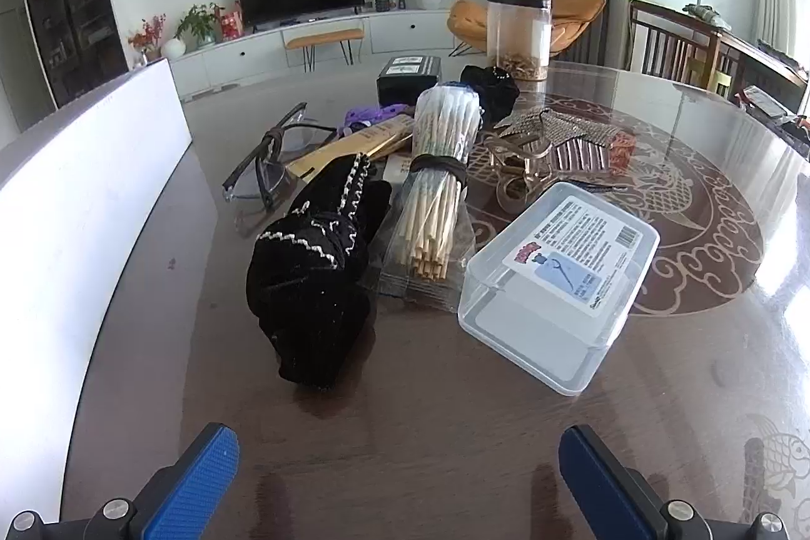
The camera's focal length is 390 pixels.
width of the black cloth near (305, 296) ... 4.4 cm
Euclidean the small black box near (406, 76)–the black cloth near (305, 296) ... 28.1 cm
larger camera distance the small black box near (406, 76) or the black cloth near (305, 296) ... the small black box
